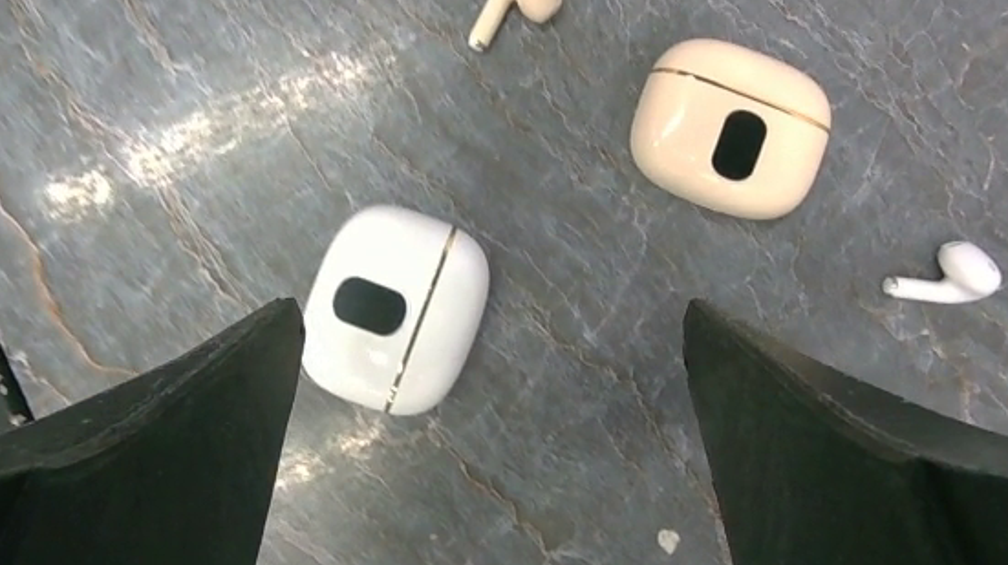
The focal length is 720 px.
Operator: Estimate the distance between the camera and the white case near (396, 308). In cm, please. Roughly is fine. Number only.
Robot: 18
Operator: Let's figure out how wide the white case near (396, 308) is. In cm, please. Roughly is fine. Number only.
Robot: 4
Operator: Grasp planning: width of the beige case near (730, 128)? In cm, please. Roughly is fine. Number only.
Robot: 5
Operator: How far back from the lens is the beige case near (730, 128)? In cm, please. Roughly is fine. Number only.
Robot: 19
